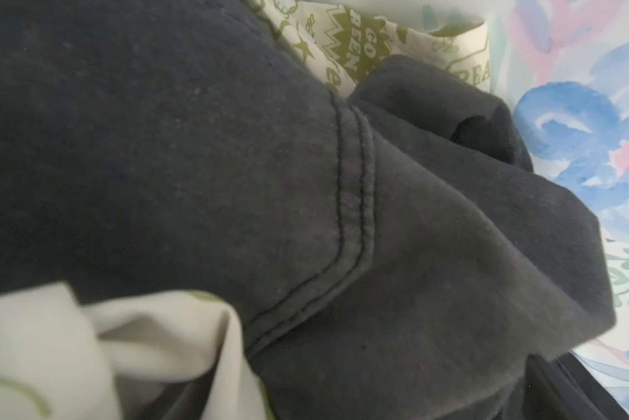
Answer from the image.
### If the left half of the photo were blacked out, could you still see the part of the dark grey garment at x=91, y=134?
no

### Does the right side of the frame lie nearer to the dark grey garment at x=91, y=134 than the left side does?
no

